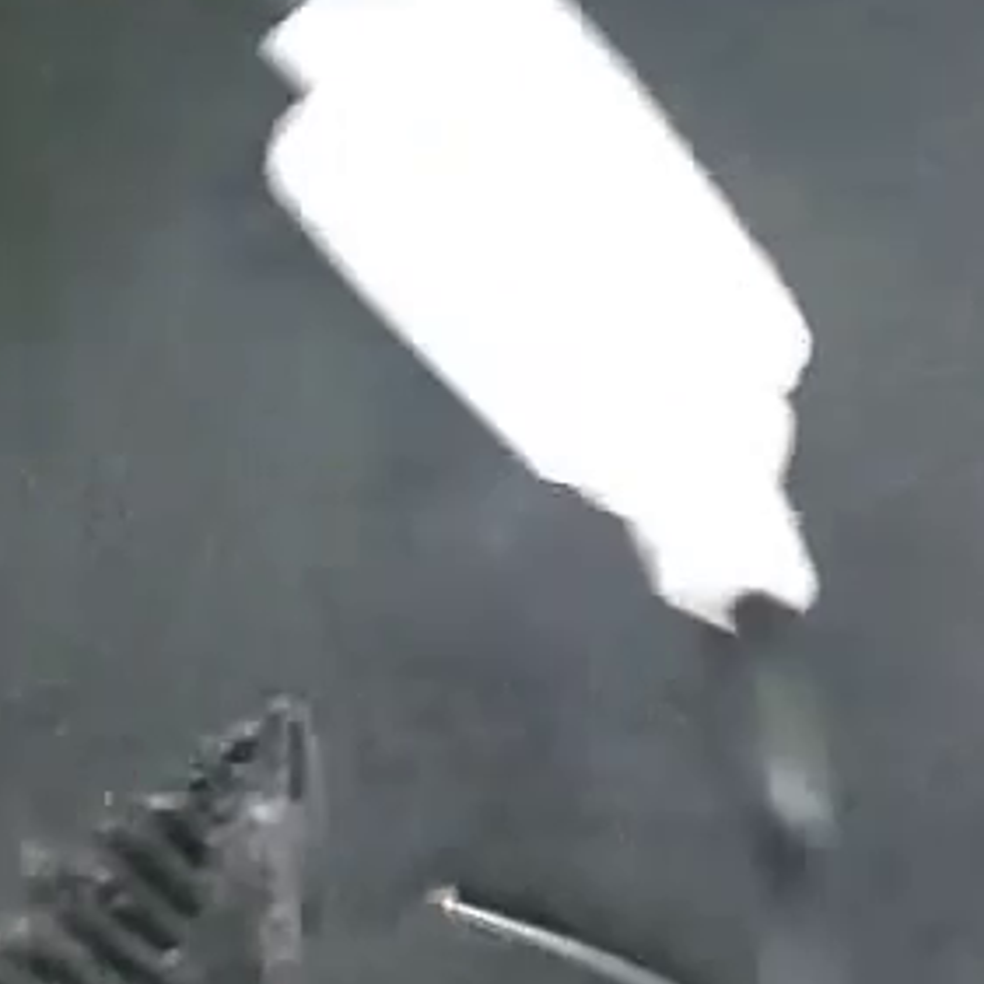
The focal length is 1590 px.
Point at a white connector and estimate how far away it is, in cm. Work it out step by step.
Location: (474, 155)
Edges: (455, 388), (704, 174)
Span in the image = √((704 − 455)² + (388 − 174)²) = 328 px
True span ≈ 3.7 cm
Distance = focal length × true span ÷ span in the image = 1590 × 3.7 ÷ 328 = 17.9 cm
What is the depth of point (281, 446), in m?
0.189
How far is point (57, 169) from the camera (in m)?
0.174
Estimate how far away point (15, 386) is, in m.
0.185
